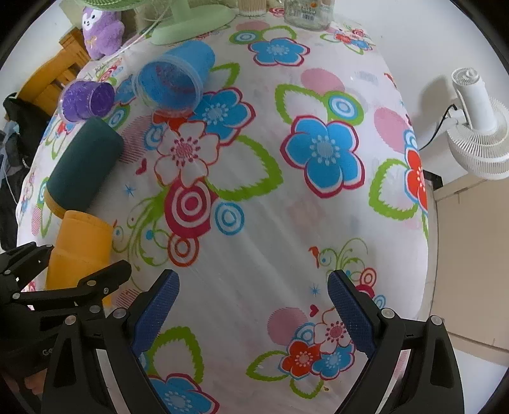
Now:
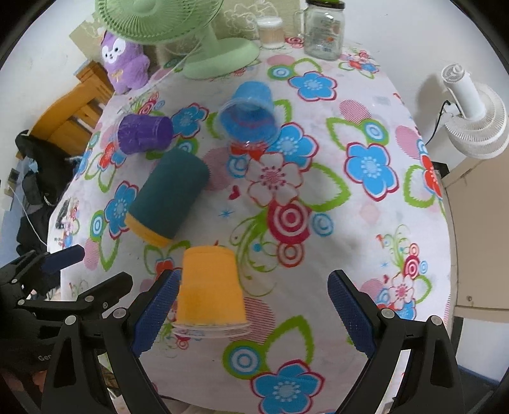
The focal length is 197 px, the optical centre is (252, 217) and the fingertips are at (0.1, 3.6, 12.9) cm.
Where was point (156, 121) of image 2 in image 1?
[93, 88]
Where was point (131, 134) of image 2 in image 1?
[72, 102]
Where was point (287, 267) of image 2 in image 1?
[176, 265]
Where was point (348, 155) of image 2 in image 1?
[293, 130]
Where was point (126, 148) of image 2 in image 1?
[68, 116]
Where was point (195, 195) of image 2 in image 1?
[110, 167]
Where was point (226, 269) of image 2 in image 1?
[96, 245]
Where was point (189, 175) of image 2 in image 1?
[98, 144]
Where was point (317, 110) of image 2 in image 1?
[270, 75]
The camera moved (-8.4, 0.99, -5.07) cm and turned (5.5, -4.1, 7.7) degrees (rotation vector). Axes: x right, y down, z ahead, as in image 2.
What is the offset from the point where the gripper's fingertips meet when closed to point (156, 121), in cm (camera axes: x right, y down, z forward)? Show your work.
In image 1: (93, 88)
Lens distortion: too large to triangulate
Depth by eye: about 23.2 cm
Right of the camera: about -13.9 cm
Down from the camera: about -13.8 cm
Offset = (right, down, depth) - fingertips = (-13.9, -13.8, 23.2) - (0.1, 3.6, 12.9) = (-14.0, -17.4, 10.3) cm
Would closing now pinch that exact spot? no
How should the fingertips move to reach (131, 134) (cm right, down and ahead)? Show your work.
In image 1: (72, 102)
Lens distortion: too large to triangulate
Depth by eye: about 22.9 cm
Right of the camera: about -17.8 cm
Down from the camera: about -12.2 cm
Offset = (right, down, depth) - fingertips = (-17.8, -12.2, 22.9) - (0.1, 3.6, 12.9) = (-17.9, -15.8, 10.0) cm
Would closing now pinch that exact spot? no
